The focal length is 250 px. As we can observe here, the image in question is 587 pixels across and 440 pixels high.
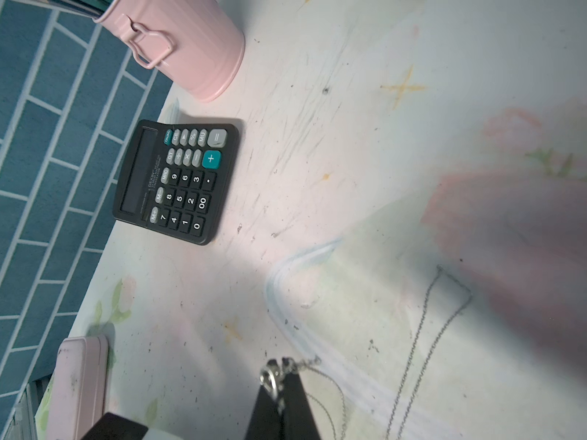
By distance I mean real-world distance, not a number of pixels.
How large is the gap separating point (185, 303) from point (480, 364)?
0.781 feet

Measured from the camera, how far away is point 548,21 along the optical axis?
15.1 cm

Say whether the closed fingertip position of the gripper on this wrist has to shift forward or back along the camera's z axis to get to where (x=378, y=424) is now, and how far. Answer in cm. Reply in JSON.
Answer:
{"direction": "forward", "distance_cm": 5.1}

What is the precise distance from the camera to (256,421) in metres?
0.06

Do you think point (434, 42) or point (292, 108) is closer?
point (434, 42)

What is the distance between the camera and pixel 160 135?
28.6 cm

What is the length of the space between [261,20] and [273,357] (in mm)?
322

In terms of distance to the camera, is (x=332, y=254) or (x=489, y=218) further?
(x=332, y=254)

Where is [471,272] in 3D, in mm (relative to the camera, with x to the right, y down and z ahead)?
(95, 27, 140)

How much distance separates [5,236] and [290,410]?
0.49 m

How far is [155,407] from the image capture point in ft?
0.78

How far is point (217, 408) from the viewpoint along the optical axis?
7.88 inches

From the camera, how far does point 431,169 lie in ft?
0.53

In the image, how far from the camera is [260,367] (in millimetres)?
189

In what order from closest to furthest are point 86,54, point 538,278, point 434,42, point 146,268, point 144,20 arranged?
1. point 538,278
2. point 434,42
3. point 144,20
4. point 146,268
5. point 86,54

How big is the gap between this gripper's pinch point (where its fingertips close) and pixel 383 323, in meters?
0.09

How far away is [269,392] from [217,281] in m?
0.17

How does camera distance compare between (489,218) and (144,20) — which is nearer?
(489,218)

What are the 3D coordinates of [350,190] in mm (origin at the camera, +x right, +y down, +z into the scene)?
(41, -19, 185)

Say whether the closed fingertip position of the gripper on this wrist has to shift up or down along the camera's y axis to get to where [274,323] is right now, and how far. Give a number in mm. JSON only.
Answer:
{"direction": "down", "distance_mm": 22}

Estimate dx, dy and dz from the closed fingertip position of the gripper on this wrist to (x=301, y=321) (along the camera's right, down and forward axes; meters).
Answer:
(0.012, 0.016, 0.087)

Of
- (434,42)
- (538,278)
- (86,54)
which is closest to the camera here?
(538,278)

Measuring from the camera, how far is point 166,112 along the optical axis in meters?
0.35

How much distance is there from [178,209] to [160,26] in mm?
155

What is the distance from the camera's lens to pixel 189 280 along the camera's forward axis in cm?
25.1

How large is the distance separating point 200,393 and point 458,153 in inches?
10.35

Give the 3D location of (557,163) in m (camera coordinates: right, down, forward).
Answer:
(0.131, -0.026, 0.134)
